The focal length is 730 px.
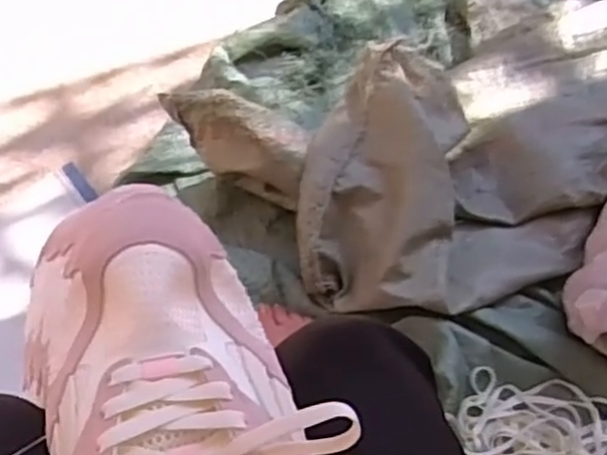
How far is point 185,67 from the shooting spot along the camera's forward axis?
1.07 metres

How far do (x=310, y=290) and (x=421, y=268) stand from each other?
0.13 m

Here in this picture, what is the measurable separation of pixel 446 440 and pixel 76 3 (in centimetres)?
115.7

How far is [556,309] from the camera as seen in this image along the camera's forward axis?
2.848 feet

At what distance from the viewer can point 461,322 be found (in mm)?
820

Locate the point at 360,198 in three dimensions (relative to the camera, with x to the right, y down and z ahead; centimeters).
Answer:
(6.3, -2.9, 85.2)

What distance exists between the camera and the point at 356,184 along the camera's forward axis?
0.83 m

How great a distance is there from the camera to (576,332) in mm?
815

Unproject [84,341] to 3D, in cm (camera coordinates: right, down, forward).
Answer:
(-10.8, 5.6, 34.6)

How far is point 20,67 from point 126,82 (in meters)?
0.42

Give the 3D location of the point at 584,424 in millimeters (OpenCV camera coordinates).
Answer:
(314, 223, 809)

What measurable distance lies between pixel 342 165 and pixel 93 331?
1.688 ft

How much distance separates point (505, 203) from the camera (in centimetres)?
93.6

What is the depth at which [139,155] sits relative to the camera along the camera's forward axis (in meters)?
0.97

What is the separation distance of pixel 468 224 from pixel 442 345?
19.3 cm

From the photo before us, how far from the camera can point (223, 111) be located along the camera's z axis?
829 millimetres

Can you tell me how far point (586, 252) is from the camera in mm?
878
